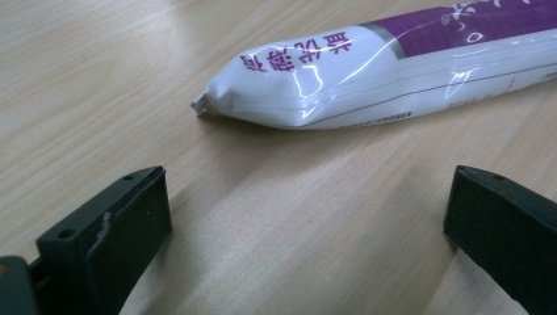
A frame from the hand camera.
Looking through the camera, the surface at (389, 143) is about 0.11 m away.
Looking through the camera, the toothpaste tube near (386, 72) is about 0.10 m away.
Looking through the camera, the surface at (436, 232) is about 0.10 m away.
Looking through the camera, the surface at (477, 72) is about 0.10 m away.
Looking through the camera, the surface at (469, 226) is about 0.07 m away.
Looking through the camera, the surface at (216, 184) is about 0.11 m away.
